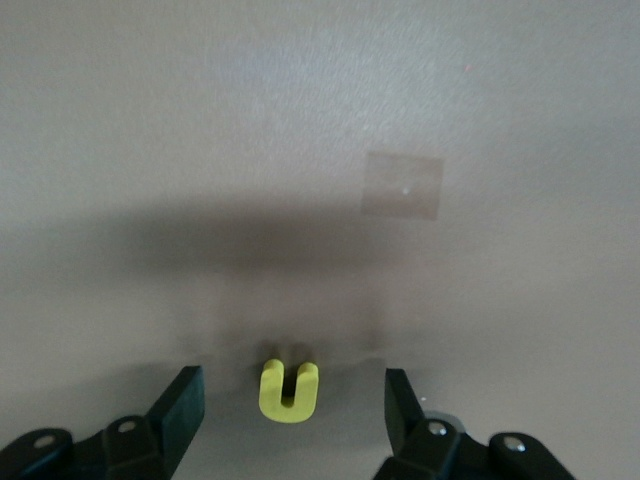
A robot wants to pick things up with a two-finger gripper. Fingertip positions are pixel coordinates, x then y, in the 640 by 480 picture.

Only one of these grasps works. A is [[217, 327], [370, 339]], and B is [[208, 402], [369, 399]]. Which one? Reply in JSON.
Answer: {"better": "B", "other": "misses"}

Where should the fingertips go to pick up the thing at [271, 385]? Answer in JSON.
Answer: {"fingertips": [[236, 390], [340, 392]]}

